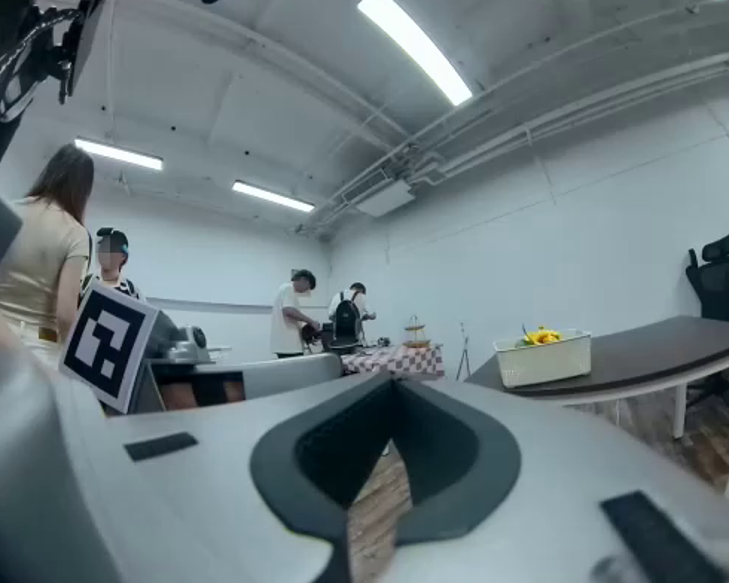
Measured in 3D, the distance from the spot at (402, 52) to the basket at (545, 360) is 2.68 m.
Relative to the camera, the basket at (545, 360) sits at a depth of 0.60 m.
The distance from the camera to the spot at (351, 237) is 4.28 m.
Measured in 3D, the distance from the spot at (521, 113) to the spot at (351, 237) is 3.41 m.
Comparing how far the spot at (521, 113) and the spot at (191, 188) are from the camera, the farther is the spot at (191, 188).
